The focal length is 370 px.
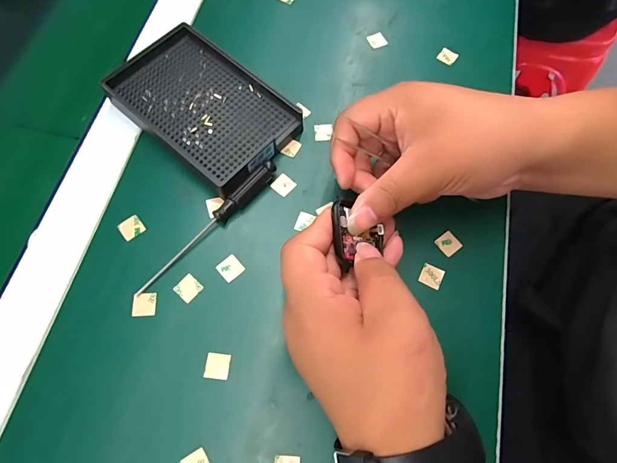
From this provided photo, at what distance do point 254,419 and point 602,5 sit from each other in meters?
0.855

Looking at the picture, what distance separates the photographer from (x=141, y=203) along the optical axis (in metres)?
0.278

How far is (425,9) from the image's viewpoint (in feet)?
1.190

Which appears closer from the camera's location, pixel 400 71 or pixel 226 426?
pixel 226 426

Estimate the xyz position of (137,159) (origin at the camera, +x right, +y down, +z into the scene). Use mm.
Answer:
(-135, -57, 291)

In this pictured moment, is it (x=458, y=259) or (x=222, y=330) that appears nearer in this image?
(x=222, y=330)

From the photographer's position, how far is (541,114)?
211mm

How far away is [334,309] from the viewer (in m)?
0.180

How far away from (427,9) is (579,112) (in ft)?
0.705

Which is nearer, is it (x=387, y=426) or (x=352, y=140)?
(x=387, y=426)

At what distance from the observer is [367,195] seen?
0.231 meters

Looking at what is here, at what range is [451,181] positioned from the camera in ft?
0.735

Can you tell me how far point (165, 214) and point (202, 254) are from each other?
1.74 inches

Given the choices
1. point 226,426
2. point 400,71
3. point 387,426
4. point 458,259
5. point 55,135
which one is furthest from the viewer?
point 55,135

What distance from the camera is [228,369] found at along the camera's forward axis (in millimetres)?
241

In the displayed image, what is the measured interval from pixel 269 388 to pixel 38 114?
1.038m

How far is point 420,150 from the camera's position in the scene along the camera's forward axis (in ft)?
0.737

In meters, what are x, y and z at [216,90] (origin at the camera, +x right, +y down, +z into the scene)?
(-0.075, -0.114, 0.301)

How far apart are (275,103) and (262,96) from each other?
0.012 meters

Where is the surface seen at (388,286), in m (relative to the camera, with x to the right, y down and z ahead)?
(0.041, 0.028, 0.188)

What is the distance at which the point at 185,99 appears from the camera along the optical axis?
0.976 feet

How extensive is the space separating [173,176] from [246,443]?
7.67 inches

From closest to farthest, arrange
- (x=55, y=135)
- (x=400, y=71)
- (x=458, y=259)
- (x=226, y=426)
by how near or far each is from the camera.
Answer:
1. (x=226, y=426)
2. (x=458, y=259)
3. (x=400, y=71)
4. (x=55, y=135)
